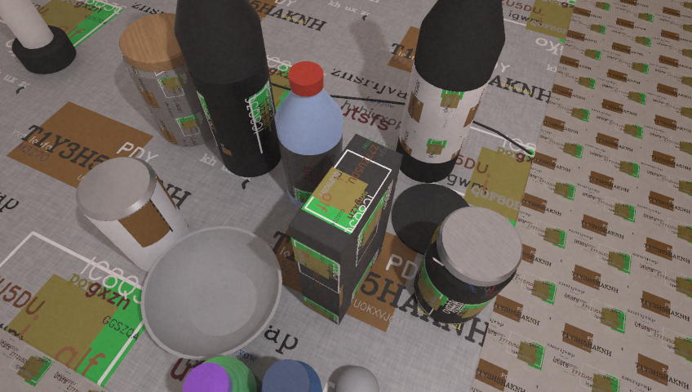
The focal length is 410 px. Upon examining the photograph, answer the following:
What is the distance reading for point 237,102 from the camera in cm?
40.2

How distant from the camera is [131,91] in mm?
581

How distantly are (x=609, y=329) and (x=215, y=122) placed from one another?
117.0 centimetres

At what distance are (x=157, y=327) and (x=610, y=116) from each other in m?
1.687

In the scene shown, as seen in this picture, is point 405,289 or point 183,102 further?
point 183,102

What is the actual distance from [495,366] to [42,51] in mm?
1133

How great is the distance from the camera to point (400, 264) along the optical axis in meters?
0.451

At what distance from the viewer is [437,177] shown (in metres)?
0.502

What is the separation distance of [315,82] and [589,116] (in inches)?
59.82

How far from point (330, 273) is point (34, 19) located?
554mm

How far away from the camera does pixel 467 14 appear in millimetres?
332

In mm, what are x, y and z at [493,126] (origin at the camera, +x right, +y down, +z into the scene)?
(200, -95, 562)

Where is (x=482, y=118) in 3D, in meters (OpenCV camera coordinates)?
(0.188, -0.107, 0.569)

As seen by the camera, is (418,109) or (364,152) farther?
(418,109)

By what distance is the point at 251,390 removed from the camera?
0.305 meters

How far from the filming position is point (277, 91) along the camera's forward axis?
0.588m

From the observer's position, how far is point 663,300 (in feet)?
3.807

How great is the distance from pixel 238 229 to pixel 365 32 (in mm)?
409

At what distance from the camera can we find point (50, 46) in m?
0.576

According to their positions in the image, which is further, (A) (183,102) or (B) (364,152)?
(A) (183,102)

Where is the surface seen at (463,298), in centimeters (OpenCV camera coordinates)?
(9.9, 8.6, 34.8)

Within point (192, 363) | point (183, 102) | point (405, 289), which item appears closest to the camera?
point (192, 363)

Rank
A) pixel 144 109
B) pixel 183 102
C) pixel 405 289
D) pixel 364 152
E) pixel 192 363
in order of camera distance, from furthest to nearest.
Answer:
pixel 144 109
pixel 183 102
pixel 405 289
pixel 192 363
pixel 364 152
